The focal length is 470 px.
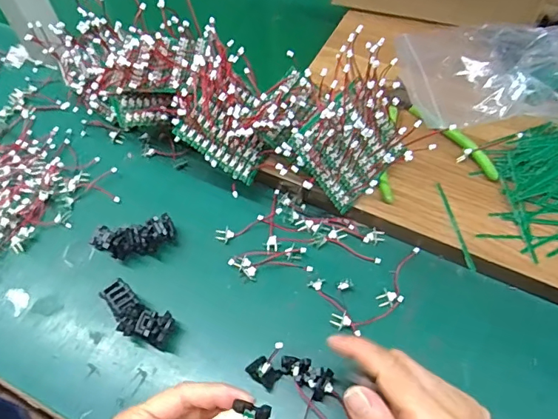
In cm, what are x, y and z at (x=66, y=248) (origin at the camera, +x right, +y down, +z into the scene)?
(-20.0, 3.7, 43.9)

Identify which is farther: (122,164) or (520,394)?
(122,164)

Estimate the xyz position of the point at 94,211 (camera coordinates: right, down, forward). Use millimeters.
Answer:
(-181, 2, 455)

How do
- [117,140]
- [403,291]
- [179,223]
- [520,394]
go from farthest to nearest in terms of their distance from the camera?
1. [117,140]
2. [179,223]
3. [403,291]
4. [520,394]

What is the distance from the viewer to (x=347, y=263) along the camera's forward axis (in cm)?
41.3

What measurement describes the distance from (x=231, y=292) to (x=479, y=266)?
210mm

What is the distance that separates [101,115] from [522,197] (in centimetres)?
40.9

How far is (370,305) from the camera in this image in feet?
1.282

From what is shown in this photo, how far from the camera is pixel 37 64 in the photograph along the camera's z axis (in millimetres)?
568

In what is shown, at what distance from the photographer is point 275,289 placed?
40.3 cm

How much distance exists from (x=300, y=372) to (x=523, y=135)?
298mm

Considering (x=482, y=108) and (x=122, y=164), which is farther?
(x=122, y=164)

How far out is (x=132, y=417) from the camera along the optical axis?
0.277m

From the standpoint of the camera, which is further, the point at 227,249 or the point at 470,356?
the point at 227,249

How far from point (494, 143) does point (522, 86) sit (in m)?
0.057

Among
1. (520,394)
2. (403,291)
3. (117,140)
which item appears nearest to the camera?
(520,394)

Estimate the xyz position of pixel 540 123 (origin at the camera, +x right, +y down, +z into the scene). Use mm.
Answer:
(253, -83, 451)

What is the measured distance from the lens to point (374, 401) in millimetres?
259

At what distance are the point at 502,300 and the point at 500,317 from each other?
0.047ft

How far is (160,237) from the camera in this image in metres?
0.414

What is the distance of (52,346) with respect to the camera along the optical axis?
1.274ft

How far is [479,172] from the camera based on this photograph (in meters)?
0.426

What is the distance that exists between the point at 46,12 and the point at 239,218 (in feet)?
1.134
